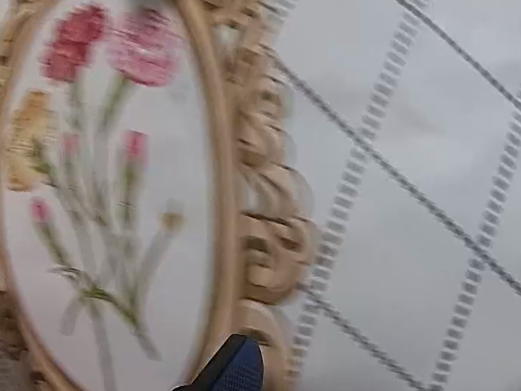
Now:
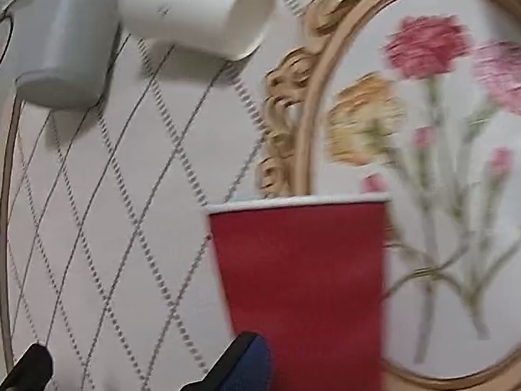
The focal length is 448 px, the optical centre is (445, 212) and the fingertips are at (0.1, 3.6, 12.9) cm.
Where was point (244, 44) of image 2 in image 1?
out of view
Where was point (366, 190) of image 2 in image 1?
[35, 216]
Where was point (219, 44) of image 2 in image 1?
out of view
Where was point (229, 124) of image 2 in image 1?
out of view
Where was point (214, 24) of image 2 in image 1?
out of view
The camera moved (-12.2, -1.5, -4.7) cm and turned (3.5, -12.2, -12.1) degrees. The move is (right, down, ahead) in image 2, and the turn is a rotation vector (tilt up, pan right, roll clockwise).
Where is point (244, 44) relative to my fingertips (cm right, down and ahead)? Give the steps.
Same point in image 1: out of view, so can't triangulate
Estimated depth ~ 24.1 cm
Right of the camera ~ -12.4 cm
Down from the camera ~ -10.4 cm
Offset = (right, down, depth) - fingertips = (-12.4, -10.4, 24.1) - (0.1, 3.6, 12.9) = (-12.5, -14.0, 11.2) cm
Between the fingers? no
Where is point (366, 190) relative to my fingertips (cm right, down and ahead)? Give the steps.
Same point in image 1: (35, 216)
Lens distortion: too large to triangulate
Estimated depth ~ 23.9 cm
Right of the camera = (x - centre x) * depth / focal length = (366 - 445) * 23.9 / 448 = -4.2 cm
Down from the camera = (y - centre y) * depth / focal length = (190 - 212) * 23.9 / 448 = -1.2 cm
Offset = (right, down, depth) - fingertips = (-4.2, -1.2, 23.9) - (0.1, 3.6, 12.9) = (-4.3, -4.8, 11.0) cm
Between the fingers? no
